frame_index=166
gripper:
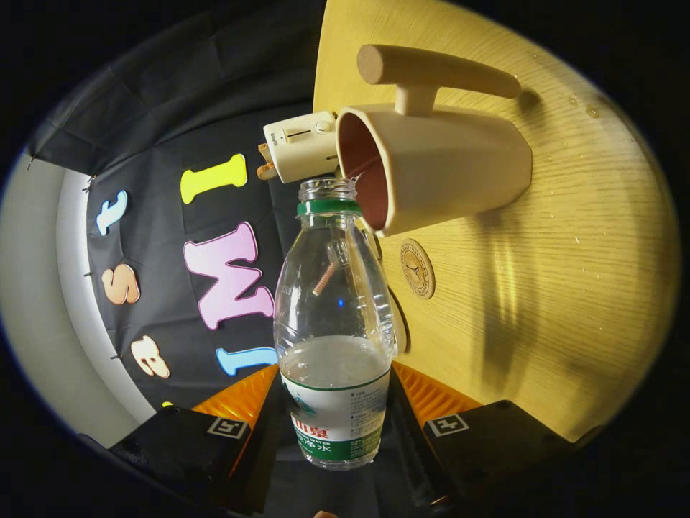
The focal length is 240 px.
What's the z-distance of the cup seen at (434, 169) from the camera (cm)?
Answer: 9.3
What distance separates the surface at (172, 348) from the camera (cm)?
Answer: 67.6
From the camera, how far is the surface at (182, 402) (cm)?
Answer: 65.0
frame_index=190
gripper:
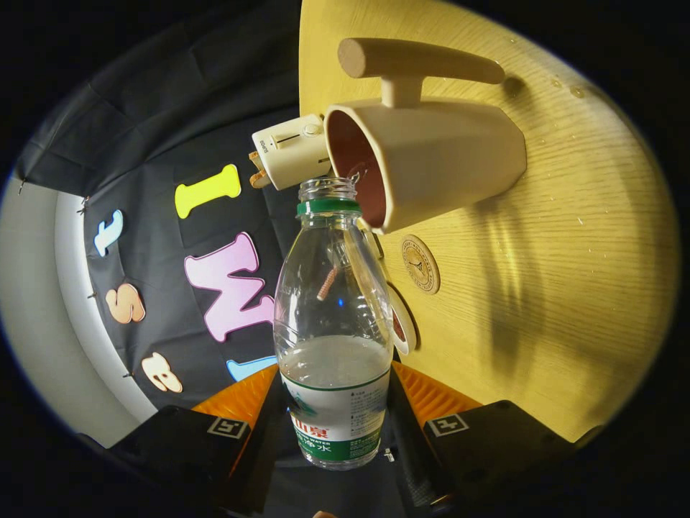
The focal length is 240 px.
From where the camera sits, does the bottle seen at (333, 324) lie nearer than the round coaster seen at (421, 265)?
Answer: yes
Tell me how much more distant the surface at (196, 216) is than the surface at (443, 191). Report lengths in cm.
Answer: 63.3
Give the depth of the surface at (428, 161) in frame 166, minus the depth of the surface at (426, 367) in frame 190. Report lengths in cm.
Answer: -40.9
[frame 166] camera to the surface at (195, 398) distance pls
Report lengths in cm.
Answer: 66.1
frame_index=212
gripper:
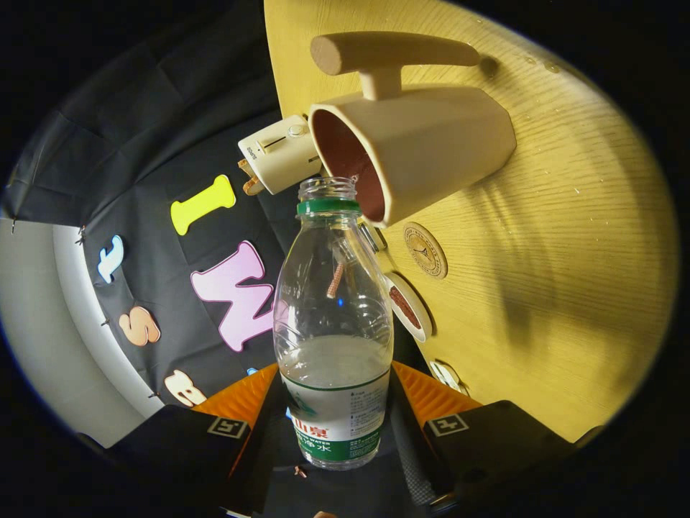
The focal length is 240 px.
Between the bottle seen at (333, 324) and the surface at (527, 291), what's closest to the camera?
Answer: bottle seen at (333, 324)
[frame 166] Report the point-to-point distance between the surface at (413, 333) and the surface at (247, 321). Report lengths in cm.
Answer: 55.0
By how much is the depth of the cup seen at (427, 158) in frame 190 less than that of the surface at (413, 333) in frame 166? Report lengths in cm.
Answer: 35.8
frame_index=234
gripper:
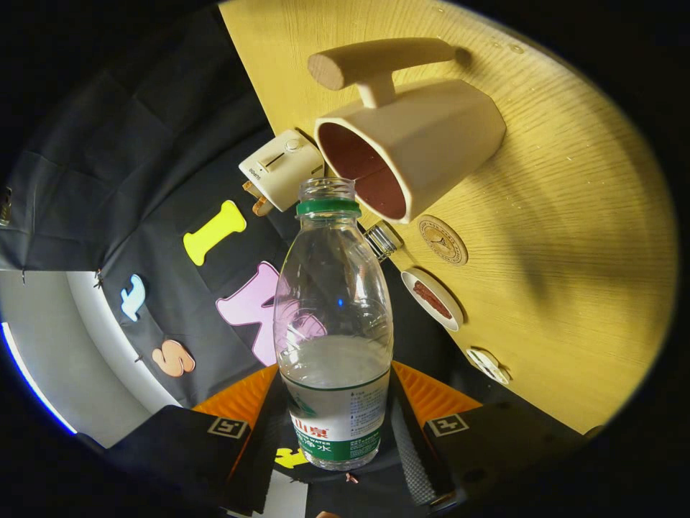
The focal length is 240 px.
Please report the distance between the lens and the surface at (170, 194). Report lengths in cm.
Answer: 82.5
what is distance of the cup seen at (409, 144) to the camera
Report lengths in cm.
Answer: 8.9
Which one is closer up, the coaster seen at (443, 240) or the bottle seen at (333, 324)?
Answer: bottle
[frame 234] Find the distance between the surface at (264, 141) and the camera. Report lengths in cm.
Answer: 83.7
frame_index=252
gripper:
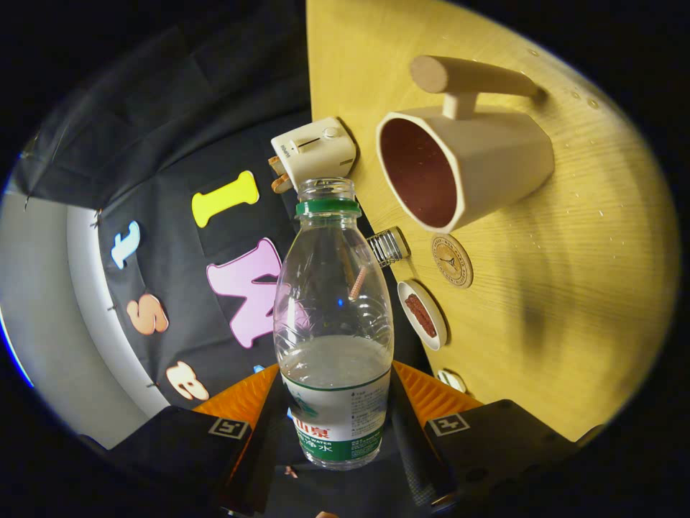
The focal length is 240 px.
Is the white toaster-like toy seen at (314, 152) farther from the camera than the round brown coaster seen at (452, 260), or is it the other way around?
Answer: white toaster-like toy
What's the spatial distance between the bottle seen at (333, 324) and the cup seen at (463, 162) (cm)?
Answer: 9.7
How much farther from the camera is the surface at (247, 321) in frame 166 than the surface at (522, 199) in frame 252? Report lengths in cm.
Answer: 56.3
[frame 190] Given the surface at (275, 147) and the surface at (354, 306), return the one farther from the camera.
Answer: surface at (275, 147)
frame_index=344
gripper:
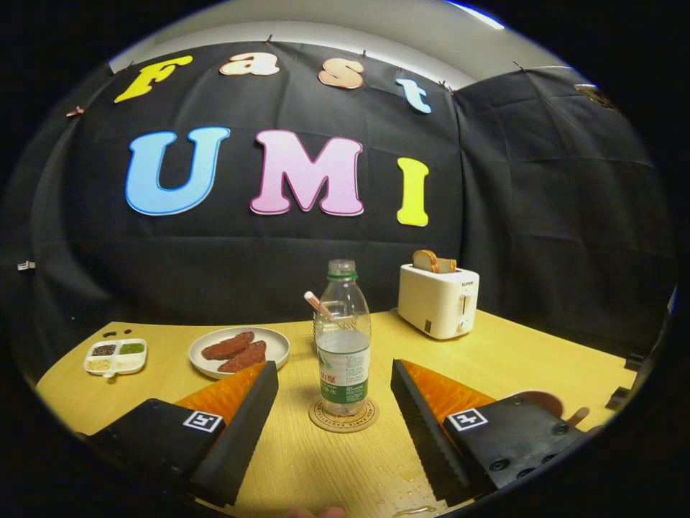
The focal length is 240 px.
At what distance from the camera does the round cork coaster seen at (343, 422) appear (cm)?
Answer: 21.4
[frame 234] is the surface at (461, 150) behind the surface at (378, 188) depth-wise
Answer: no
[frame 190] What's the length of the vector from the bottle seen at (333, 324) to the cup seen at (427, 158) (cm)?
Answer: 9.1
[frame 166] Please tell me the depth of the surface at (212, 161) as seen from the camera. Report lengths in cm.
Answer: 74.8
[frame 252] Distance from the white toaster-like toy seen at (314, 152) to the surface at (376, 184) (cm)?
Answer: 15.3
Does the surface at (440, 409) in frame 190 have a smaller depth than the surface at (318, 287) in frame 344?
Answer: yes
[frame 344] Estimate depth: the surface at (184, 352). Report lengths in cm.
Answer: 34.5
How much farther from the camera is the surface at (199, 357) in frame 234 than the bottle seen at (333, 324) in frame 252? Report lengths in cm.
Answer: 64.7
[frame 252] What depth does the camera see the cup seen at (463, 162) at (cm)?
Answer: 8.4
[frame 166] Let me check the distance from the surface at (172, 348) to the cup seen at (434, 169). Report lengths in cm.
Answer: 102.3
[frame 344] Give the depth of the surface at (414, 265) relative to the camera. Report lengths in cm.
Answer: 59.0
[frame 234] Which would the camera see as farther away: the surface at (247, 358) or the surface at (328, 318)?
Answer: surface at (247, 358)
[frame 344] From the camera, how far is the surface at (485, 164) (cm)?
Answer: 89.1
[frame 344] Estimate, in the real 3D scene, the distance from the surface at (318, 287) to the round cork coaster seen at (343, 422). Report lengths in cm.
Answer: 49.6
